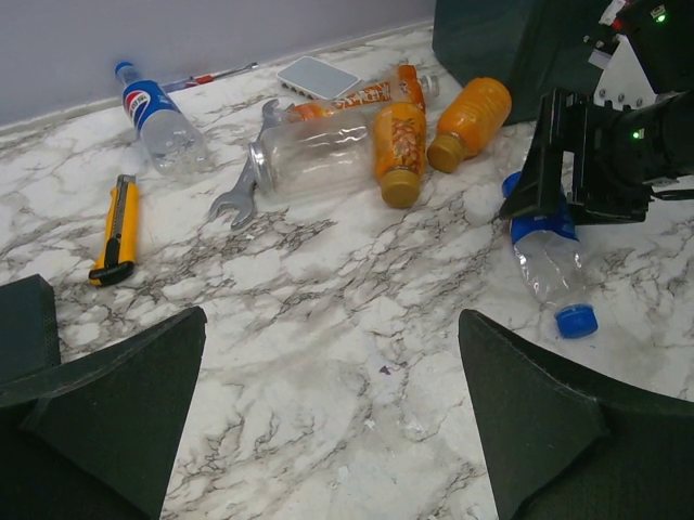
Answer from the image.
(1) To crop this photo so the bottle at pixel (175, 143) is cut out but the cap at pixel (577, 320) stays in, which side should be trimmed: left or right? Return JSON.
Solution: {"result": "left"}
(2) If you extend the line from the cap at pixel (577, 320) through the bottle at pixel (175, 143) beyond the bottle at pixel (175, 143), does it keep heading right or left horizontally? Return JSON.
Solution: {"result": "left"}
